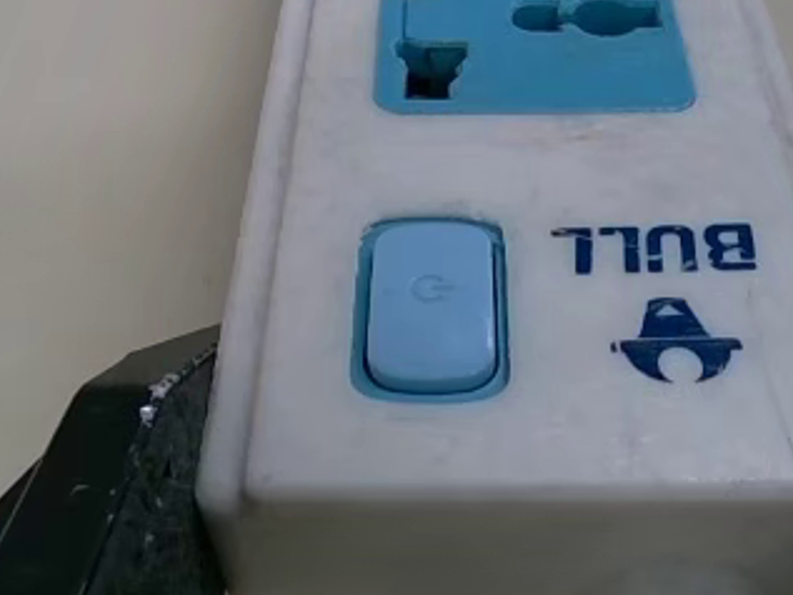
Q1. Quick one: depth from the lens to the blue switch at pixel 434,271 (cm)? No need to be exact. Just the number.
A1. 8

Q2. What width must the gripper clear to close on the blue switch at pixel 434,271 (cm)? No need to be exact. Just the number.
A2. 1

